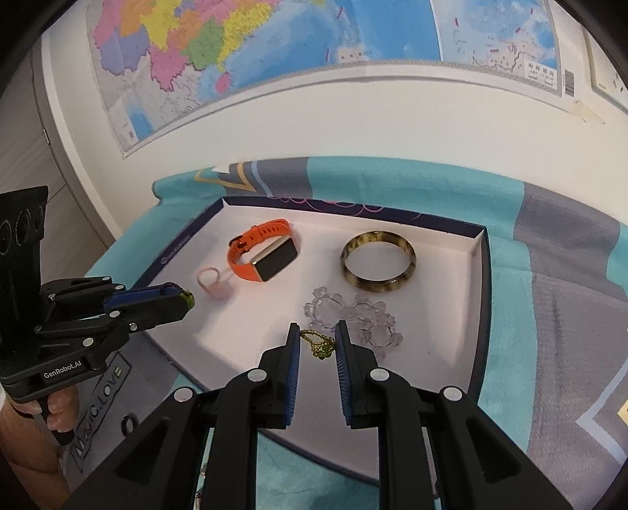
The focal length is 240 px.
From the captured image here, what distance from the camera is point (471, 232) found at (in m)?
0.163

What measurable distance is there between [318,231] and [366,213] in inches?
2.00

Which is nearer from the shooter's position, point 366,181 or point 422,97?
point 422,97

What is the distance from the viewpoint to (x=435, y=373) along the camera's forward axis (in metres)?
0.124

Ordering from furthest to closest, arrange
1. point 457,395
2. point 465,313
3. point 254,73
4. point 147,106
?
point 147,106 → point 254,73 → point 465,313 → point 457,395

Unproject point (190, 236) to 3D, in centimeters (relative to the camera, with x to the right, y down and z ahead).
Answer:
(-15.0, -4.0, 25.6)

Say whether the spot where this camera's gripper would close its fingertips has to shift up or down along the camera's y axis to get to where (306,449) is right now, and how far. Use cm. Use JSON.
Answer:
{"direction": "down", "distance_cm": 6.5}

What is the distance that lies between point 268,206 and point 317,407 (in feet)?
0.684

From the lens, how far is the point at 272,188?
0.323 meters

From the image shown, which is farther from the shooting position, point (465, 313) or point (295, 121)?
point (295, 121)

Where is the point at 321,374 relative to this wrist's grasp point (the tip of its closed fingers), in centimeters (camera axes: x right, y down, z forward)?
(0.2, 2.9, 1.2)

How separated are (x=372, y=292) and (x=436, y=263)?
60 mm

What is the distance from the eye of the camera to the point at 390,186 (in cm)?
24.2

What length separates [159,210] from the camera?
16.45 inches

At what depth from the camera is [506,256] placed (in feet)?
0.531

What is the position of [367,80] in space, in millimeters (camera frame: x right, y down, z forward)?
(53, -195, 185)

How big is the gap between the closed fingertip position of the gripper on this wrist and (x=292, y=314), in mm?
51

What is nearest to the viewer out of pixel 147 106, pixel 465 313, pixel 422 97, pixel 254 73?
pixel 465 313

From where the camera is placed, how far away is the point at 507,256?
0.161 metres

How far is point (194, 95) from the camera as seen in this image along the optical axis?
0.270m

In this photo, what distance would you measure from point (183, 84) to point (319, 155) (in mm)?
272

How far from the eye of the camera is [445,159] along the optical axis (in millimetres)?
210

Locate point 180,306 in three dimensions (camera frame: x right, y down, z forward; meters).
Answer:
(-0.085, 0.023, 0.133)

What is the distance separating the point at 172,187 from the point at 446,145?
1.643 feet

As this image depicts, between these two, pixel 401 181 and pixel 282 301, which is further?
pixel 401 181

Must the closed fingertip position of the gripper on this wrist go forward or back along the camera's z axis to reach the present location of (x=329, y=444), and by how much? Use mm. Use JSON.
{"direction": "back", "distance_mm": 20}

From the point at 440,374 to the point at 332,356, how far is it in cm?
7.0
